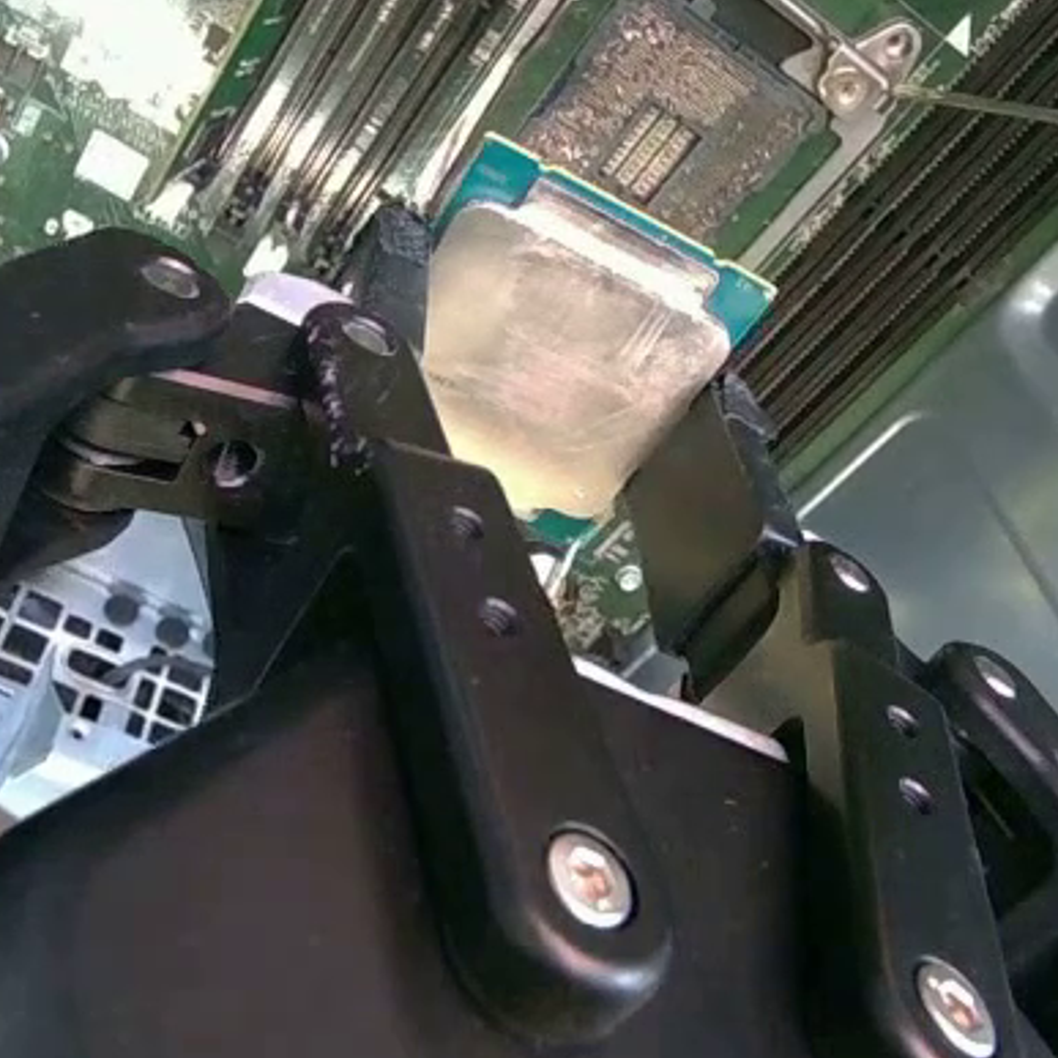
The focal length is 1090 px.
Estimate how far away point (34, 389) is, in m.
0.083
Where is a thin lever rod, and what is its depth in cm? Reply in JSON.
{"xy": [1056, 118], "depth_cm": 22.6}
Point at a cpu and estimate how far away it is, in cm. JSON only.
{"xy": [572, 356], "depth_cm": 14.6}
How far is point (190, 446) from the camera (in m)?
0.104
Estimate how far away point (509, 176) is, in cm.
13.4
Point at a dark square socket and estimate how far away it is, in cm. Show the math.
Location: (687, 97)
Opposite edges: (580, 52), (759, 192)
Size in pixels = √((759 - 580)² + (192 - 52)²) = 227 px
Real size ≈ 5.0 cm
Depth = focal length · real size / size in pixels = 1090 · 5.0 / 227 = 24.0 cm
